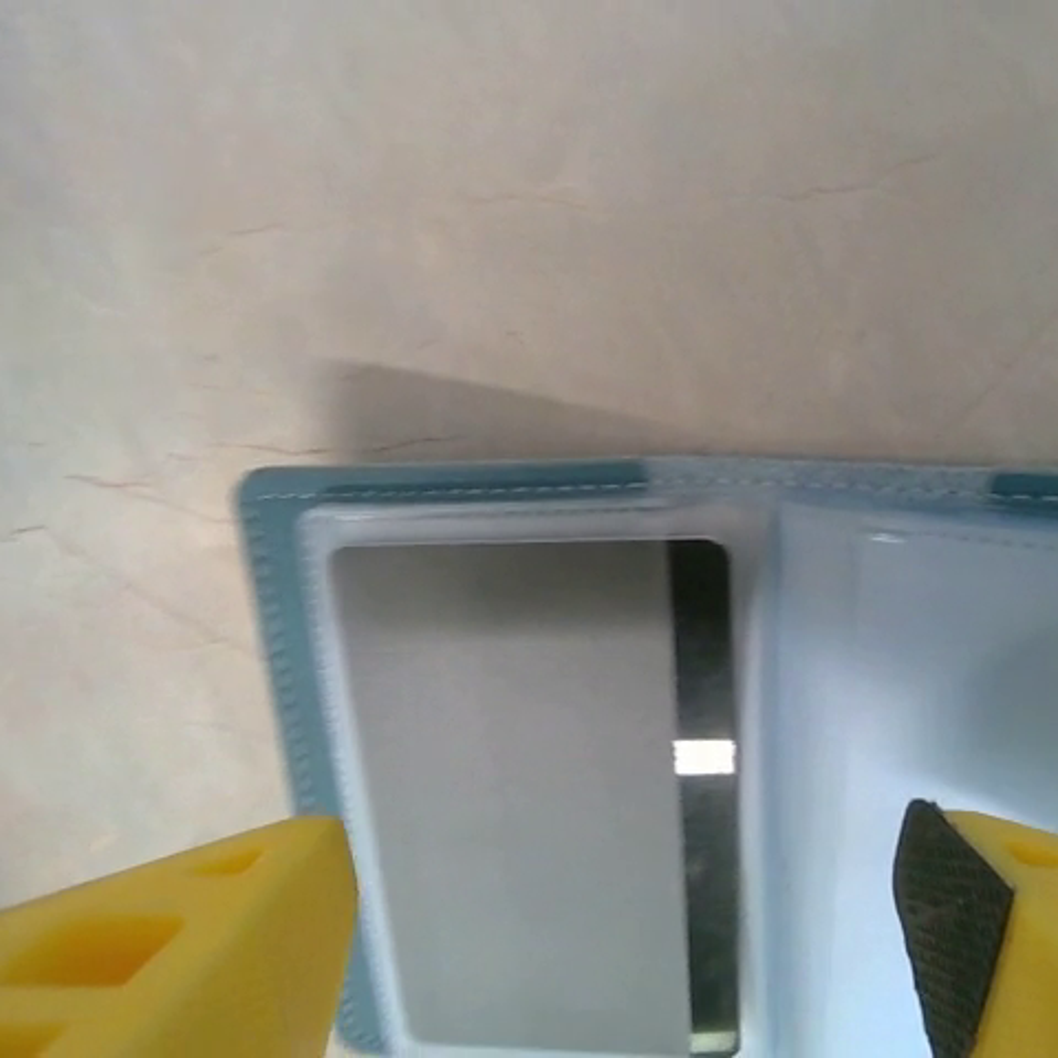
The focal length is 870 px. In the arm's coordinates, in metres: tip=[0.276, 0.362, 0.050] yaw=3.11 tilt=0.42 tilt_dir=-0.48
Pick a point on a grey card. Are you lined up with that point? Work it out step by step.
Grey card: pixel (505, 772)
Where the gripper would land: (702, 742)
Offset right in the image ≈ -0.029 m
Offset up in the image ≈ -0.008 m
Image right, in the arm's axes = (cos(yaw), sin(yaw)) = (cos(3.11), sin(3.11)) = (-1.000, 0.032)
Image up, in the arm's axes = (-sin(yaw), cos(yaw)) = (-0.032, -1.000)
Move = offset right · image right + offset up · image up = -0.029 · (-1.000, 0.032) + (-0.008) · (-0.032, -1.000) = (0.029, 0.007) m
Goal = tip + move = (0.276, 0.362) + (0.029, 0.007) = (0.305, 0.369) m
Length of the move = √(0.029² + 0.007²) = 0.030 m
Lined up (within 0.02 m)? 0.030 ≥ 0.02, so no
